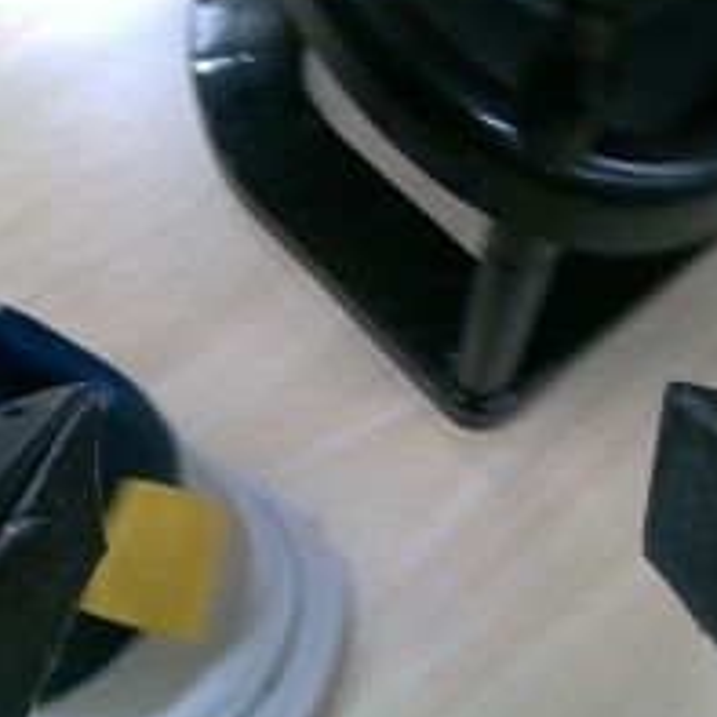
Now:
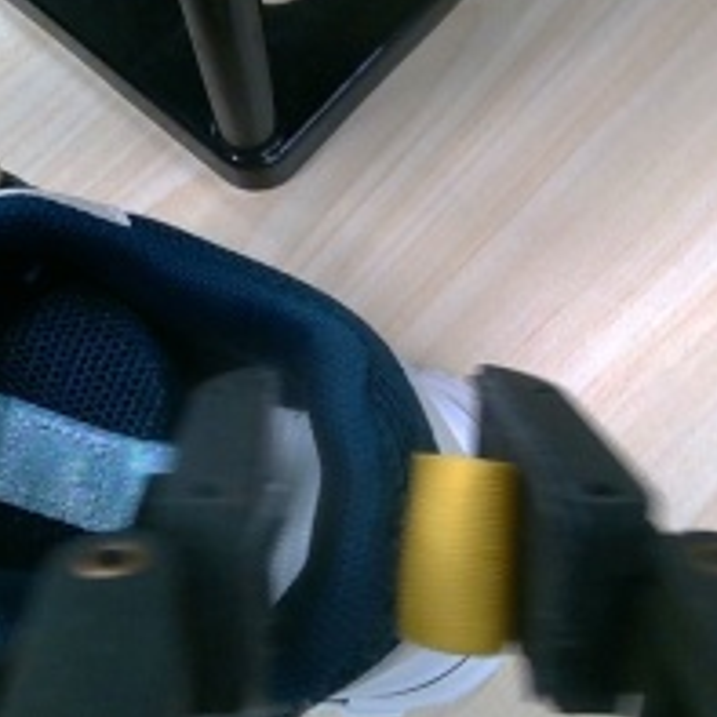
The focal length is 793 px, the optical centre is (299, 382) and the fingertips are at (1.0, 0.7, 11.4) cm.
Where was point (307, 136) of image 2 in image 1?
[527, 390]
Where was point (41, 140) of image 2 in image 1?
[282, 354]
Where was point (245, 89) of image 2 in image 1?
[497, 348]
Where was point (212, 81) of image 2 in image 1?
[474, 339]
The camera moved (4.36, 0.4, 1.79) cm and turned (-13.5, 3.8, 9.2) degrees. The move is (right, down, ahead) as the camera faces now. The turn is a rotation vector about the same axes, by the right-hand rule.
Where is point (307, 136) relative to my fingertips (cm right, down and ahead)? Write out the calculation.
Same point in image 1: (527, 390)
Lens distortion: small
Without the rotation = (527, 390) rotated by (13.5, -3.8, -9.2) degrees = (460, 169)
Disparity in x = 460 - 307 = 153 px
Pixels from centre = 460 - 299 = 161 px
Depth = (focal length · move right - pixels from centre · move ahead) / disparity = (793 · 4.36 - 161 · 1.79) / 153 = (3457.48 - 288.19) / 153 = 3169.29 / 153 = 20.7 cm
Right of the camera = (x - centre x) · depth / focal length = (307 - 299) · 20.7 / 793 = 0.2 cm
Down from the camera = (y - centre y) · depth / focal length = (136 - 382) · 20.7 / 793 = -6.4 cm
Offset = (right, down, depth) - fingertips = (0.2, -6.4, 20.7) - (1.0, 0.7, 11.4) = (-0.8, -7.1, 9.3) cm
Between the fingers? no
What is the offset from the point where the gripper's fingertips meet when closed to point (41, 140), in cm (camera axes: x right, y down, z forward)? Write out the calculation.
Same point in image 1: (282, 354)
Lens distortion: small
Without the rotation = (282, 354) rotated by (13.5, -3.8, -9.2) degrees = (208, 170)
Disparity in x = 208 - 41 = 167 px
Pixels from centre = 208 - 299 = -91 px
Depth = (focal length · move right - pixels from centre · move ahead) / disparity = (793 · 4.36 - (-91) · 1.79) / 167 = (3457.48 - (-162.89)) / 167 = 3620.37 / 167 = 21.7 cm
Right of the camera = (x - centre x) · depth / focal length = (41 - 299) · 21.7 / 793 = -7.1 cm
Down from the camera = (y - centre y) · depth / focal length = (140 - 382) · 21.7 / 793 = -6.6 cm
Offset = (right, down, depth) - fingertips = (-7.1, -6.6, 21.7) - (1.0, 0.7, 11.4) = (-8.1, -7.3, 10.3) cm
Between the fingers? no
